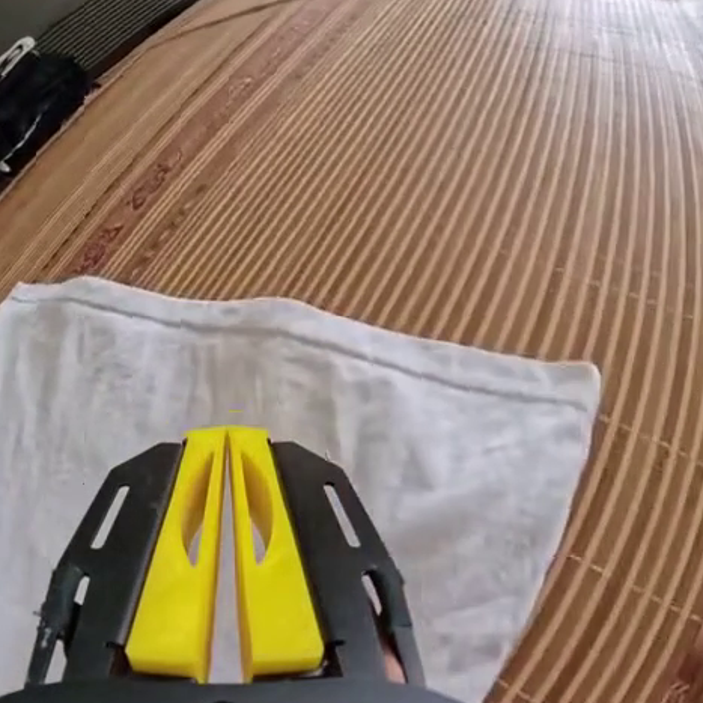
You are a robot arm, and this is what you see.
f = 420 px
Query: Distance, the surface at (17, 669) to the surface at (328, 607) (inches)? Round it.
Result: Roughly 11 in.
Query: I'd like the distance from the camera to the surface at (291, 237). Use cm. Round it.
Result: Approximately 29 cm.
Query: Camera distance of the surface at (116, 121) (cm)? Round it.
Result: Approximately 59 cm.
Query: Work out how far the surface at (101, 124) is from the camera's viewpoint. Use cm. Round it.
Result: It's 62 cm away.
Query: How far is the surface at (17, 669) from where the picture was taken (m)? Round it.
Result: The depth is 0.16 m.
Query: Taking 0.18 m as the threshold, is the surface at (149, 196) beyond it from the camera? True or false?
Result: True.
